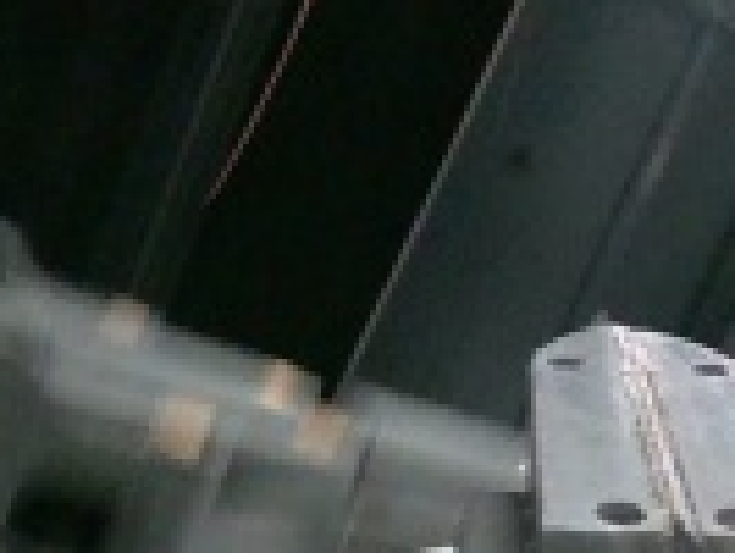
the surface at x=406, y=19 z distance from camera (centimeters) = 144.6
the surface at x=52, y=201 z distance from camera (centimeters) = 152.1
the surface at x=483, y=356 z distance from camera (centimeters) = 159.5
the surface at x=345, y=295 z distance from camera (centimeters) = 148.9
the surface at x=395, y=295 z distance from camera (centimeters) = 161.1
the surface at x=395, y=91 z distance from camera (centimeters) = 145.4
